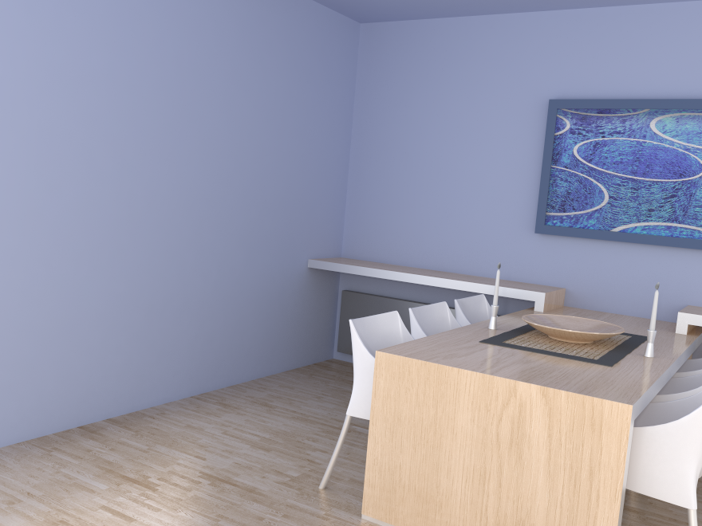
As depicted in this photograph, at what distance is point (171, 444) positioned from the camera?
362 centimetres

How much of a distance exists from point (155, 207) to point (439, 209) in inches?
85.0

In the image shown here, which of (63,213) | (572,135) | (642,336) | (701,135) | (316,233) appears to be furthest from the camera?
(316,233)

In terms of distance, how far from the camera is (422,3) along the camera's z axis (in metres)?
4.88

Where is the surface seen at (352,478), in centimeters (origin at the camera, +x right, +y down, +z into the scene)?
(1, 103, 337)

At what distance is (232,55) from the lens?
174 inches

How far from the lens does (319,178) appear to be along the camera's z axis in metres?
5.36

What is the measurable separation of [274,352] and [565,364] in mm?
2659

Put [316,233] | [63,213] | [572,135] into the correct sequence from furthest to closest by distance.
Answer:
1. [316,233]
2. [572,135]
3. [63,213]

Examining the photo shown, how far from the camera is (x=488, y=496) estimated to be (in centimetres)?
265

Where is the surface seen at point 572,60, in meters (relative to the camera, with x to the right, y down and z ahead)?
(1.48, -1.35, 4.72)

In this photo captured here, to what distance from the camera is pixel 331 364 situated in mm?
5616

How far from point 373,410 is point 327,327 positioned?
2812 mm

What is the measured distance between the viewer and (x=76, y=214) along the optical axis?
3.61 m

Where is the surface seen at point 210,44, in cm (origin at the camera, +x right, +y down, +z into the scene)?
(-84, -131, 425)

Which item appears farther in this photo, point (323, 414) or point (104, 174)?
point (323, 414)

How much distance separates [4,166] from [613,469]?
286 centimetres

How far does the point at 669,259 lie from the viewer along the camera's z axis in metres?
4.44

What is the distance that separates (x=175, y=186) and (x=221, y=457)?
1.60 m

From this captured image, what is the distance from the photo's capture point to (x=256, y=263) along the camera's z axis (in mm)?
4852

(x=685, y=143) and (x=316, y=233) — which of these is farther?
(x=316, y=233)

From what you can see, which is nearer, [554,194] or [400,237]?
[554,194]

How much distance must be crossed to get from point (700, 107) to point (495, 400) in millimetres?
2689
